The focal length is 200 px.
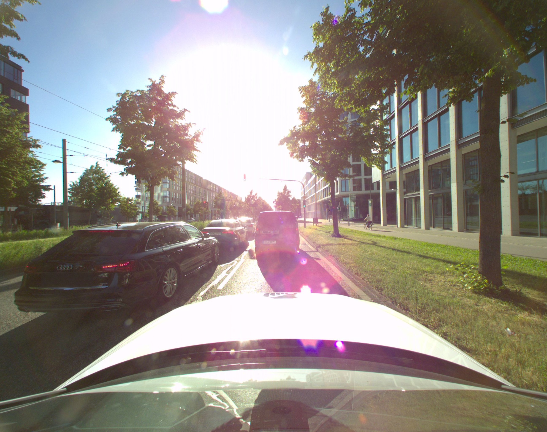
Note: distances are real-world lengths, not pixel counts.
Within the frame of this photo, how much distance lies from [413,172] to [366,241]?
20565 mm

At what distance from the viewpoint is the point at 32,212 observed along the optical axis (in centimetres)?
2701

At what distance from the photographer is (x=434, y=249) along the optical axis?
8231 mm

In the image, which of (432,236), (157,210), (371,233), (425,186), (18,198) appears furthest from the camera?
(157,210)

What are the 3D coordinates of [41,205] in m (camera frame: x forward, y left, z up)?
(26.91, 31.07, 1.20)

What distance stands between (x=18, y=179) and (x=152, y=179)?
445 inches

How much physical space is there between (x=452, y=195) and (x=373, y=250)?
14.3m

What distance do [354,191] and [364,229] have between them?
2727 cm

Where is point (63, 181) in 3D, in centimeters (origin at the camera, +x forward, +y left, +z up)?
(1894, 1977, 305)

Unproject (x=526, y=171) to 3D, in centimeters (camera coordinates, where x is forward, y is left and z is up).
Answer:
(1386, -1684, 289)

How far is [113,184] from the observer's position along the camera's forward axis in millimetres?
23518

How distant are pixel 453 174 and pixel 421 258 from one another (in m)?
15.0

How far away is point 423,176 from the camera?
20.4m

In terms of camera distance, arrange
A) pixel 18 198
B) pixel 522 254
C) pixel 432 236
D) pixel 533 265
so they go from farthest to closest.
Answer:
pixel 18 198 → pixel 432 236 → pixel 522 254 → pixel 533 265

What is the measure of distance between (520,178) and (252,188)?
6187 centimetres

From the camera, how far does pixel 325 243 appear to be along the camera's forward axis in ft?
32.9

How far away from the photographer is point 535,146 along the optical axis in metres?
13.0

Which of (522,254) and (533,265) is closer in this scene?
(533,265)

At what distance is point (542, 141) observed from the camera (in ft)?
42.5

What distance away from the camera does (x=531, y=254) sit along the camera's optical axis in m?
7.43

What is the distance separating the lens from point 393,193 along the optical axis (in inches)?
1995

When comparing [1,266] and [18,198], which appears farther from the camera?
[18,198]

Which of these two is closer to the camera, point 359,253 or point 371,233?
point 359,253
